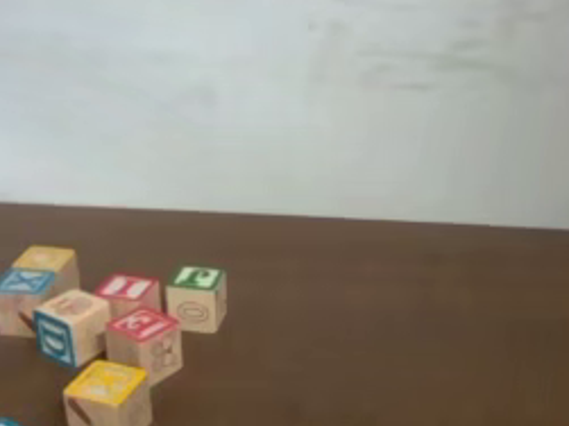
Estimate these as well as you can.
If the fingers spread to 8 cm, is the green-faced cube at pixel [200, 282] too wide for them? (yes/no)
no

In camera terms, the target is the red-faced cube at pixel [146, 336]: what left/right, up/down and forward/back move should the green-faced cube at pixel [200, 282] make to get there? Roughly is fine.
2 cm to the left, 3 cm down and 6 cm back

